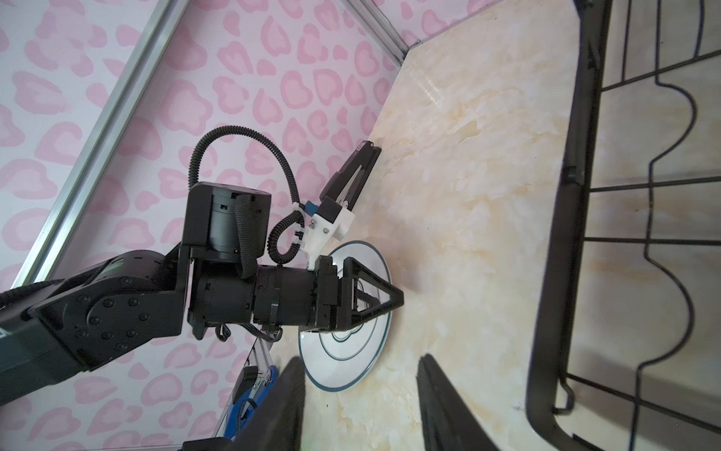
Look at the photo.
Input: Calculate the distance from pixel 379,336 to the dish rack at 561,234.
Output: From pixel 379,336 to the dish rack at 561,234 it is 22.6cm.
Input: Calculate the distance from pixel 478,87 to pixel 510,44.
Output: From pixel 478,87 to pixel 510,44 it is 6.2cm.
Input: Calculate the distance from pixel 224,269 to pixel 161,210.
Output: From pixel 224,269 to pixel 161,210 it is 35.3cm.
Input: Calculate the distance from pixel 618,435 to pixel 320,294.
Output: From pixel 618,435 to pixel 320,294 it is 22.0cm.
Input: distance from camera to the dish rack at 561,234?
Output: The camera is separated from the dish rack at 561,234 by 16.5cm.
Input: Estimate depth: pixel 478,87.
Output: The depth of pixel 478,87 is 36.2cm.
